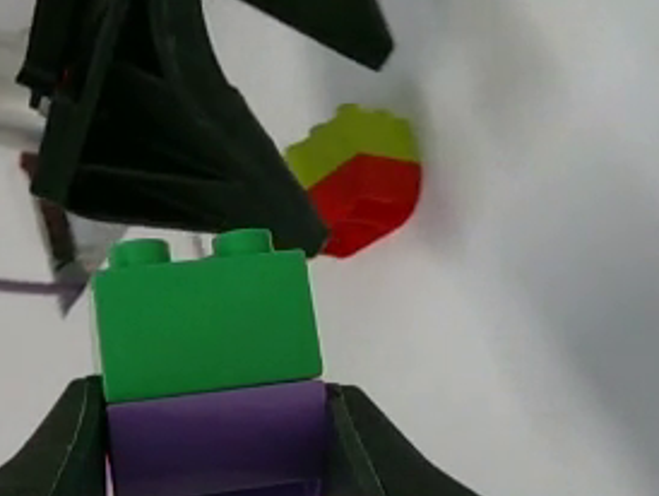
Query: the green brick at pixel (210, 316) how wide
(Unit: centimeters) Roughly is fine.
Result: roughly 2 cm
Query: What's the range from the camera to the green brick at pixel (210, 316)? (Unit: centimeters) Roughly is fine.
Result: Around 14 cm.
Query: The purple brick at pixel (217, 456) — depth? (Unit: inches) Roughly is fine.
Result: 5 in.
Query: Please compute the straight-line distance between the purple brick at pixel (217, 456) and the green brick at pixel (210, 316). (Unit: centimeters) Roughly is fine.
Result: Best guess: 2 cm.
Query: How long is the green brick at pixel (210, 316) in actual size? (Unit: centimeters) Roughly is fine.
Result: 3 cm.
